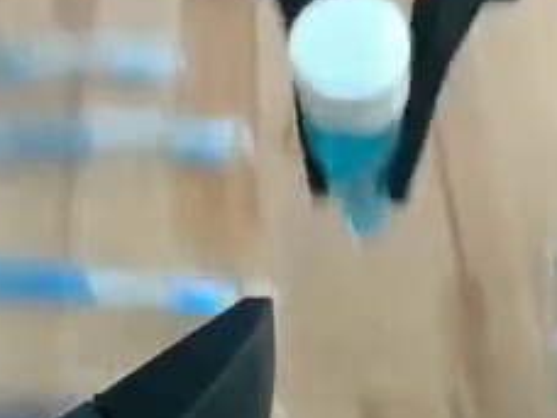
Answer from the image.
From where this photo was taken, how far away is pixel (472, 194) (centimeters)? ~42.2cm
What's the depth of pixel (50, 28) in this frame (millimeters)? ~432mm
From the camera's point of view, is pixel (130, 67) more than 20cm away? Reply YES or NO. YES
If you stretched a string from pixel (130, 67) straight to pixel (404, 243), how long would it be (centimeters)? ~16.8cm
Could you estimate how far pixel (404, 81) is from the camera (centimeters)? ~15.3cm
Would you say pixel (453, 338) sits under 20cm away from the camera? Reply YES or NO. NO
